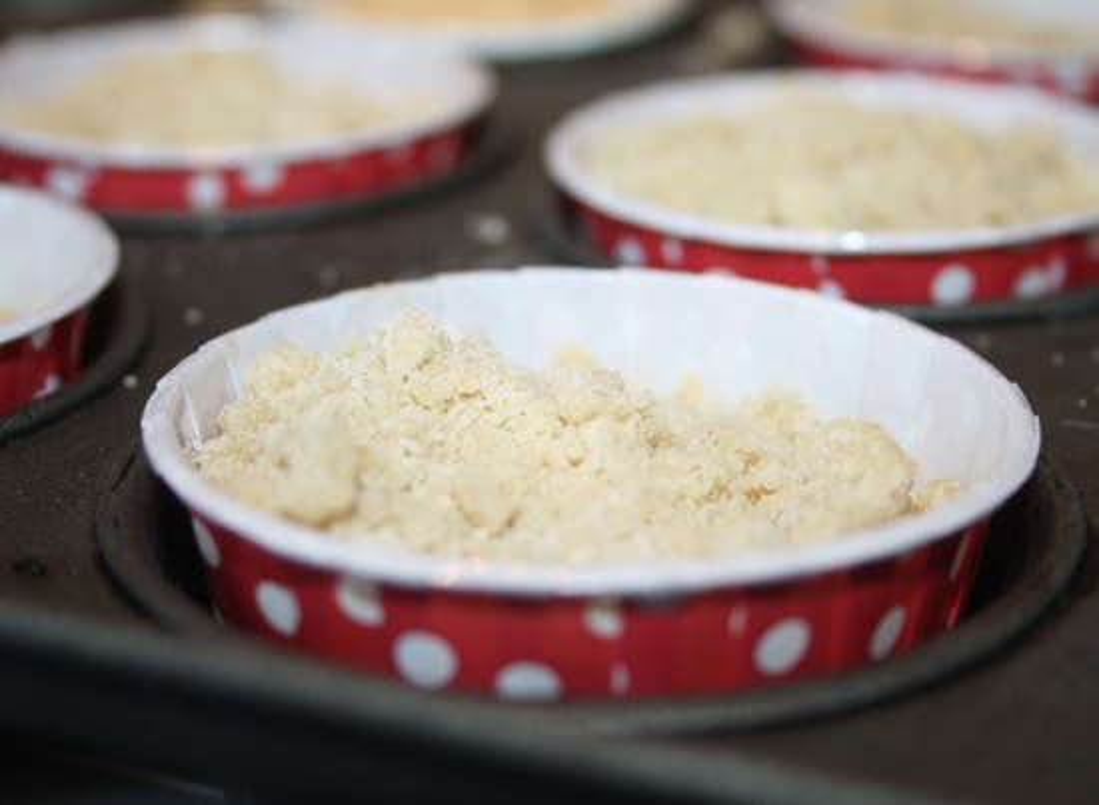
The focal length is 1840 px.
need distance pixel (282, 580) to the white paper liner rim located at (558, 572)
Measure in inches.
=> 1.0
What distance is the white paper liner rim located at (558, 572) from the camera at, in inches?
=> 5.5
Estimate the camera's range to pixel (282, 580). Measure in inches.
=> 5.9
Let me know the depth of pixel (750, 684). Measure in inches.
=> 5.9
Pixel (336, 370) is further than the red polka dot cupcake liner located at (622, 598) by how much, in inches?
=> 1.4
